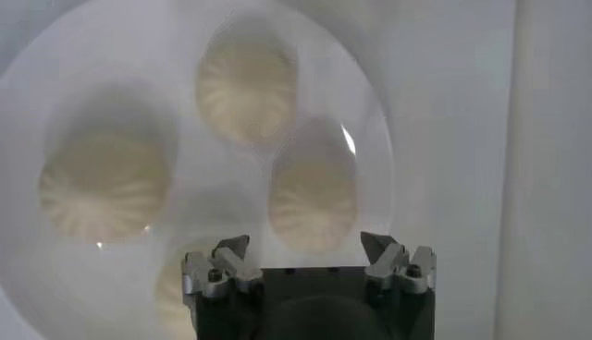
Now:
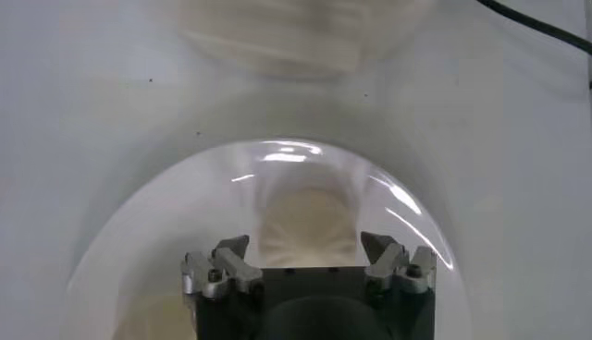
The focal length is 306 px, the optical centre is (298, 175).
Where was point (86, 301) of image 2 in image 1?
[6, 145]
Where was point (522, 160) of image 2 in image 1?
[455, 45]
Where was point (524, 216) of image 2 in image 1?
[453, 99]
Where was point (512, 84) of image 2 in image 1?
out of view
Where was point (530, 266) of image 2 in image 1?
[453, 144]
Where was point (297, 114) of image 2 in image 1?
out of view
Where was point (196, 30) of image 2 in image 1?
out of view
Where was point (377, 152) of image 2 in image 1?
[320, 24]
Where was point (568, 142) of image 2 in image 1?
[496, 33]
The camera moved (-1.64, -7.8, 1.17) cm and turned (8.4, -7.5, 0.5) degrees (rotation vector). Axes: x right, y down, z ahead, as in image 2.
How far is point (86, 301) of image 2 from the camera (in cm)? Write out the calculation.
Same point in image 1: (6, 145)
Lens distortion: small
Without the rotation = (6, 145) rotated by (-8.4, 7.5, -0.5) degrees = (75, 193)
Shift in y = 193 - 301 = -108 px
Pixels from centre = 193 - 175 = 18 px
Depth = (focal length · move down - pixels from centre · move ahead) / shift = (306 · (-7.8) - 18 · 1.17) / (-108) = (-2386.8 - 21.06) / (-108) = -2407.86 / (-108) = 22.3 cm
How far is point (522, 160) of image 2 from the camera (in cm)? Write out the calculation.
Same point in image 1: (455, 45)
Lens distortion: small
Without the rotation = (455, 45) rotated by (-8.4, 7.5, -0.5) degrees = (498, 86)
Shift in y = 86 - 160 = -74 px
Pixels from centre = 86 - 175 = -89 px
Depth = (focal length · move down - pixels from centre · move ahead) / shift = (306 · (-7.8) - (-89) · 1.17) / (-74) = (-2386.8 - (-104.13)) / (-74) = -2282.67 / (-74) = 30.8 cm
